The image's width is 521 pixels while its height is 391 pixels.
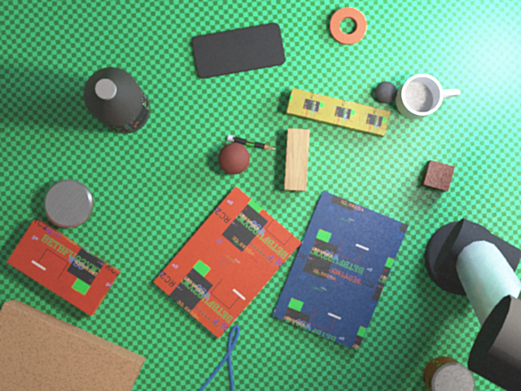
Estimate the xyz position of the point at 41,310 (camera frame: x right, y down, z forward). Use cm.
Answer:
(-38.8, 20.4, 209.8)

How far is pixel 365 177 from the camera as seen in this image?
2.111 metres

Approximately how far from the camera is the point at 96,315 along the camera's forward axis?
2099 millimetres

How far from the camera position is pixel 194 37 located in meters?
2.106

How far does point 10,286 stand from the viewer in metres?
2.098

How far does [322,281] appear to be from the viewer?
209.5cm

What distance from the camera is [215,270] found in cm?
208.7

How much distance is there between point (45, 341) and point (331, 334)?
1.629 ft

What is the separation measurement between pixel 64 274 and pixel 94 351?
153 mm

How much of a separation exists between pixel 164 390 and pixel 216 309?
172mm

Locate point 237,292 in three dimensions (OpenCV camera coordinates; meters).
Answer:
(-0.041, 0.171, 2.087)

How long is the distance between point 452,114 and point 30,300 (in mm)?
820

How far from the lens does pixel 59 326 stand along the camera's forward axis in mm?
2018

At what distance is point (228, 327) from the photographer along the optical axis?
208.6 centimetres
